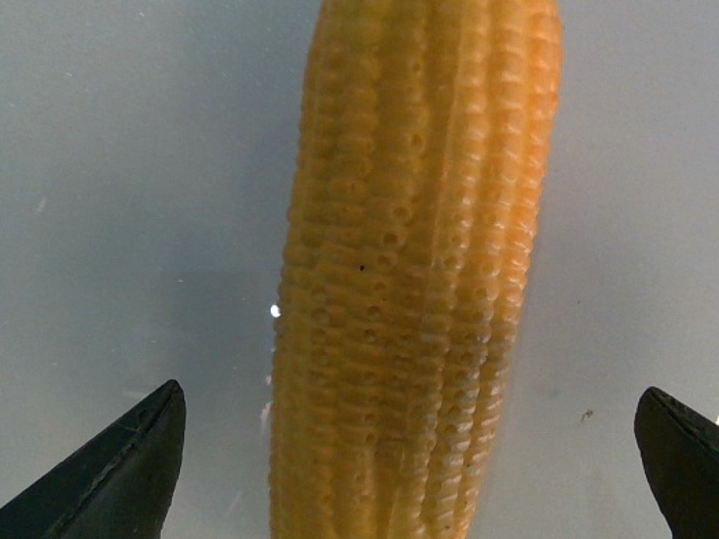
### Need depth of the corn located at <413, 261> from the camera.
around 9 cm

### Camera-wise, the spot at <74, 211> or the spot at <318, 301>, which is closer?
the spot at <318, 301>

### Ranking the spot at <252, 299> and the spot at <314, 376> by distance from the camera, which comes out farther?
the spot at <252, 299>

### What's the z-distance of the spot at <385, 22> from the camera?
around 9 cm

### How far does the camera sit from the spot at <546, 473>?
around 14 cm

### camera to the spot at <624, 21> distance pls
around 14 cm

### Measure the straight-line distance from the corn located at <413, 261> to the spot at <624, 21>.
around 9 cm

